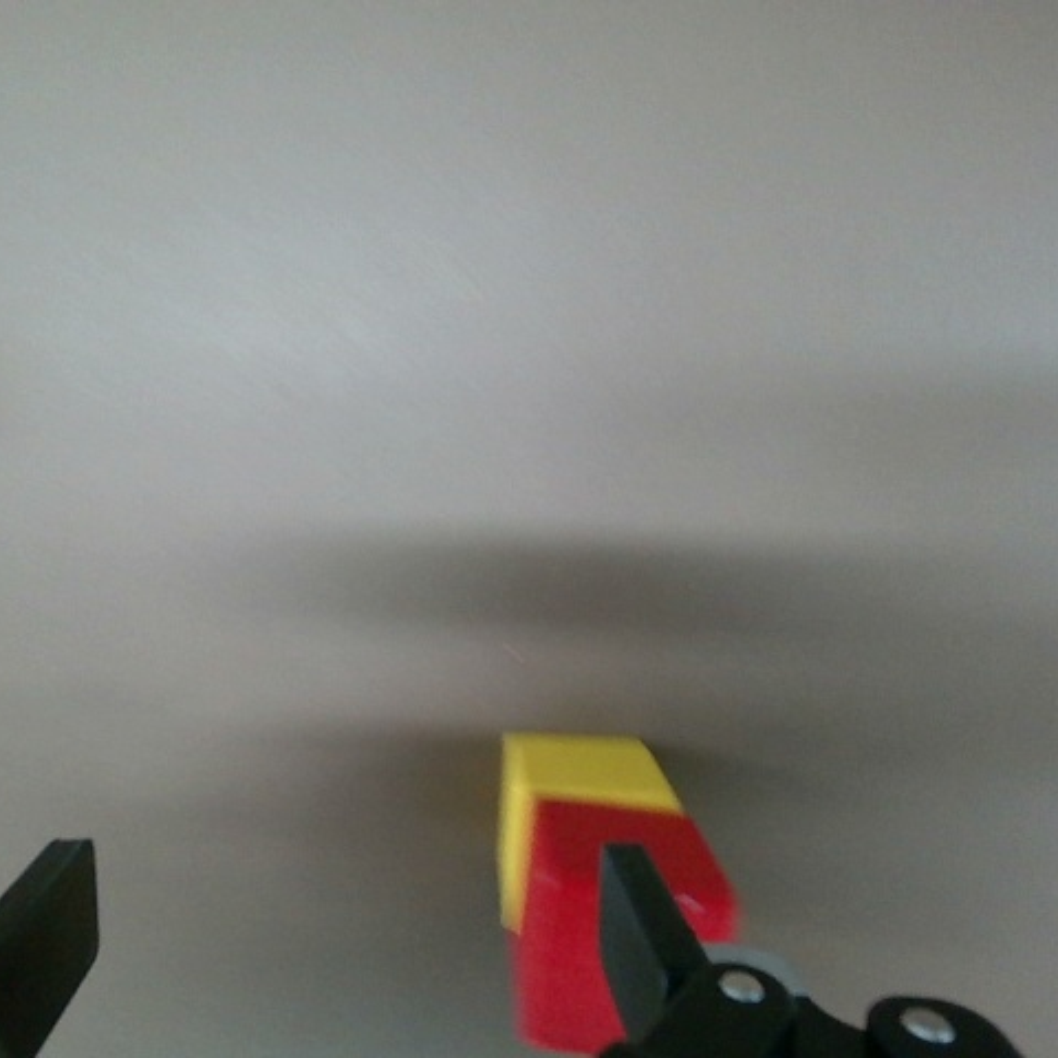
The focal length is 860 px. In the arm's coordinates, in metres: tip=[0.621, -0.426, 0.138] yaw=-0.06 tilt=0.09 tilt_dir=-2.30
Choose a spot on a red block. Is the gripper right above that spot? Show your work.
Red block: at (560, 986)
Spot straight below the gripper: (397, 647)
Error right in the picture ≈ 0.048 m
Error up in the picture ≈ -0.070 m
Picture right, in the arm's axes = (cos(yaw), sin(yaw)) = (cos(-0.06), sin(-0.06)) = (0.998, -0.060)
Picture up, in the arm's axes = (-sin(yaw), cos(yaw)) = (0.060, 0.998)
Move = error right * picture right + error up * picture up = 0.048 * (0.998, -0.060) + (-0.070) * (0.060, 0.998) = (0.044, -0.073) m
Goal = tip + move = (0.621, -0.426) + (0.044, -0.073) = (0.665, -0.499) m
Distance to move = sqrt(0.044^2 + (-0.073)^2) = 0.085 m
Lined up (within 0.02 m)? 0.085 >= 0.02, so no
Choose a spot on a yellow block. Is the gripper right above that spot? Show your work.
Yellow block: at (589, 770)
Spot straight below the gripper: (397, 647)
Error right in the picture ≈ 0.065 m
Error up in the picture ≈ -0.036 m
Picture right, in the arm's axes = (cos(yaw), sin(yaw)) = (cos(-0.06), sin(-0.06)) = (0.998, -0.060)
Picture up, in the arm's axes = (-sin(yaw), cos(yaw)) = (0.060, 0.998)
Move = error right * picture right + error up * picture up = 0.065 * (0.998, -0.060) + (-0.036) * (0.060, 0.998) = (0.063, -0.040) m
Goal = tip + move = (0.621, -0.426) + (0.063, -0.040) = (0.684, -0.466) m
Distance to move = sqrt(0.063^2 + (-0.040)^2) = 0.075 m
Lined up (within 0.02 m)? 0.075 >= 0.02, so no
